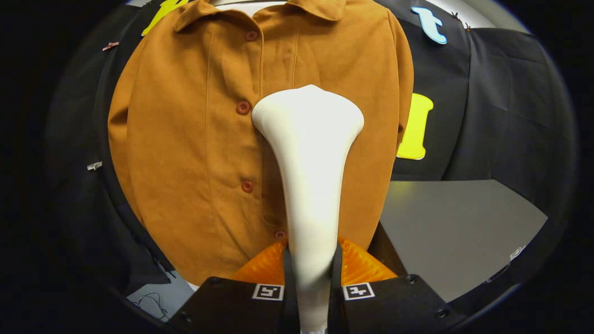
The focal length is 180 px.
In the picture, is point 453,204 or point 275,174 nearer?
point 275,174

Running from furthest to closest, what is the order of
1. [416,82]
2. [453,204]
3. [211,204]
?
[416,82], [453,204], [211,204]

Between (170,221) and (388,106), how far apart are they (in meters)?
0.333

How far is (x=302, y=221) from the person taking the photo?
0.362ft

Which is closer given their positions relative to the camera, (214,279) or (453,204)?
(214,279)

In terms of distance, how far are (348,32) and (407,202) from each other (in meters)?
0.300

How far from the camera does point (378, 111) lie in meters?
0.177

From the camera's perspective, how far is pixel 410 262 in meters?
0.143

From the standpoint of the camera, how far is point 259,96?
173 millimetres

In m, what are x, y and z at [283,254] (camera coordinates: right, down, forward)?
(-0.010, 0.067, 0.111)

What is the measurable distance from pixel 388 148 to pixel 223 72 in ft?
0.675

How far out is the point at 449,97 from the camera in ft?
1.859

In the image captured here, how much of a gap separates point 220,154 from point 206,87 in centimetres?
8.9

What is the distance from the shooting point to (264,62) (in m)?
0.162

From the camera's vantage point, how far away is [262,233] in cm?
21.8

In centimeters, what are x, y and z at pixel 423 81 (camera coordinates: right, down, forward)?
(51.0, -40.4, 54.6)

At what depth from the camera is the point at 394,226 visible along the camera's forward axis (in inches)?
8.22

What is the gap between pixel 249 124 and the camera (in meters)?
0.181

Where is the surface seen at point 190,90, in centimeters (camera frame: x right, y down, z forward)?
(-12.4, -9.7, 16.7)

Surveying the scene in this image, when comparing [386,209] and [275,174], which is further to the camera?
[386,209]

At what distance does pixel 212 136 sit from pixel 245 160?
4.9 cm

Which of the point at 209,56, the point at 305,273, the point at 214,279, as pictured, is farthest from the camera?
the point at 209,56

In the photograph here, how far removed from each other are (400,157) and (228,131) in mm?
725
